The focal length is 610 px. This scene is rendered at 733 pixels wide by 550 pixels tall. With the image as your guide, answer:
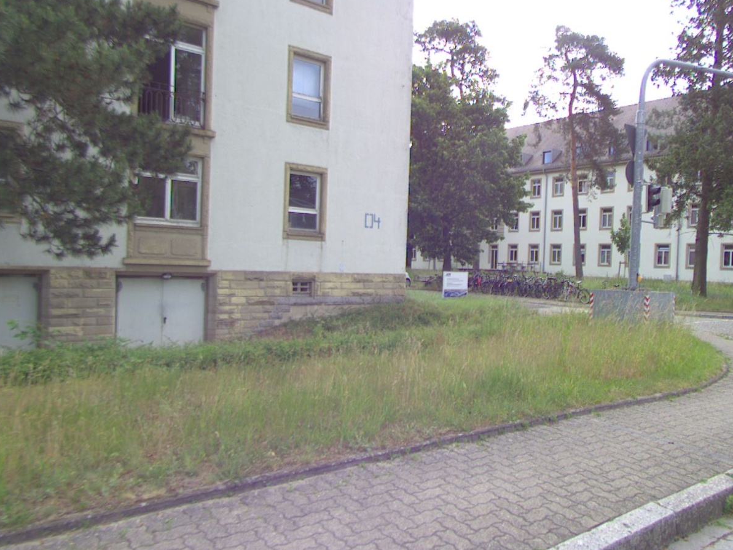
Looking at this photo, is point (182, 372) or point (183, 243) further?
point (183, 243)

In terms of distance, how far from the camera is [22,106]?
7769 millimetres

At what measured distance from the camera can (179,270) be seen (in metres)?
16.9

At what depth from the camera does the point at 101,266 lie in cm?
1576

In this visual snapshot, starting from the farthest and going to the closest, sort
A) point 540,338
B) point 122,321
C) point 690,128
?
point 690,128 > point 122,321 > point 540,338

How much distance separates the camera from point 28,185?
8129 millimetres

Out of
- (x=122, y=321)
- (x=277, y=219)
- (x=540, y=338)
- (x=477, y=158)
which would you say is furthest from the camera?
(x=477, y=158)

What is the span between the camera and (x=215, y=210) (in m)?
17.5

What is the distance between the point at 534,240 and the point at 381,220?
48610 mm

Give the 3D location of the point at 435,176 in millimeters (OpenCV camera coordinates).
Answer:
(3885, -5275, 33814)

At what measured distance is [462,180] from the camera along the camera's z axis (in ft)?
107

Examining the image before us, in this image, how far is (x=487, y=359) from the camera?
639cm

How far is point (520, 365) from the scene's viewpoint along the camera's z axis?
6533 millimetres

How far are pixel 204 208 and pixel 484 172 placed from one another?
2037cm

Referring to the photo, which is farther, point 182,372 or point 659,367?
point 659,367

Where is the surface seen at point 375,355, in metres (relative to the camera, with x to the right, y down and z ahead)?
(0.12, 0.99, 7.79)

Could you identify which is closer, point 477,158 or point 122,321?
point 122,321

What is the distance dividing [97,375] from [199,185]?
11.9 metres

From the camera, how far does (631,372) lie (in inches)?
293

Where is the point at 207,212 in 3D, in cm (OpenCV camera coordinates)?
(-441, -169, 1729)

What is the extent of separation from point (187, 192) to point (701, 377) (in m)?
15.8

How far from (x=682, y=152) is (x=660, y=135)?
14.1 feet

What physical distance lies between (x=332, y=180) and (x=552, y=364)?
13441mm
